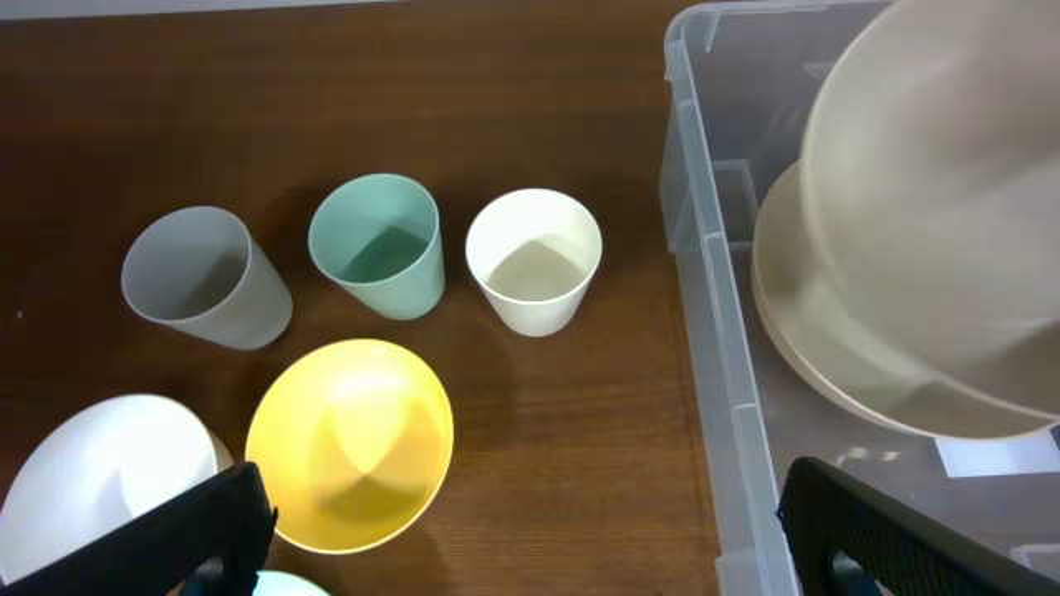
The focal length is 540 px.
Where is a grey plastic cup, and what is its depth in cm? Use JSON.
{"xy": [204, 288], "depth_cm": 35.9}
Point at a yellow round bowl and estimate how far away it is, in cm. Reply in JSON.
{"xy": [351, 427], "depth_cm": 35.0}
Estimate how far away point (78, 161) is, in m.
0.454
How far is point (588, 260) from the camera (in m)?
0.326
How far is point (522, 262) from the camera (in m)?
0.380
